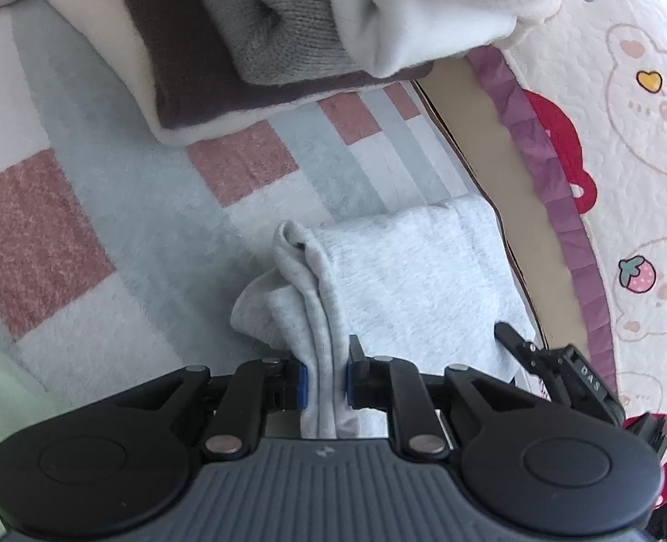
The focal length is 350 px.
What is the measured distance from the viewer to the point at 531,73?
0.340 meters

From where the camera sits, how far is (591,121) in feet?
1.094

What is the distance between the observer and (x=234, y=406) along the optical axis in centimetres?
7.5

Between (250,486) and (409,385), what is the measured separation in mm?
52

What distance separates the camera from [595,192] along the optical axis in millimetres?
373

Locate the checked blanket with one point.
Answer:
(86, 218)

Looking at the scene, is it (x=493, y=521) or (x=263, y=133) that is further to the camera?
(x=263, y=133)

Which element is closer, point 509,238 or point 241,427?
point 241,427

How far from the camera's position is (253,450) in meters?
0.062

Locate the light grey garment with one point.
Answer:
(406, 291)

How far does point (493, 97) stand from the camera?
0.379m

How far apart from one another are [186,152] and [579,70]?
1.531ft

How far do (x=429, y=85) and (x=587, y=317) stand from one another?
1.432 ft

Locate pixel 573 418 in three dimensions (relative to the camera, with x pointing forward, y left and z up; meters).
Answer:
(0.064, -0.058, -0.035)

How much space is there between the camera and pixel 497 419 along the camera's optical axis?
0.068 metres

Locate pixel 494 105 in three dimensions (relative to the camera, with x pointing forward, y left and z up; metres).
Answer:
(0.383, -0.212, 0.216)

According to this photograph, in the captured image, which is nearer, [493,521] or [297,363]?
[493,521]

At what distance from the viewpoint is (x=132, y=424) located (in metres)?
0.062

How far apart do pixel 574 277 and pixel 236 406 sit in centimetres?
53.8
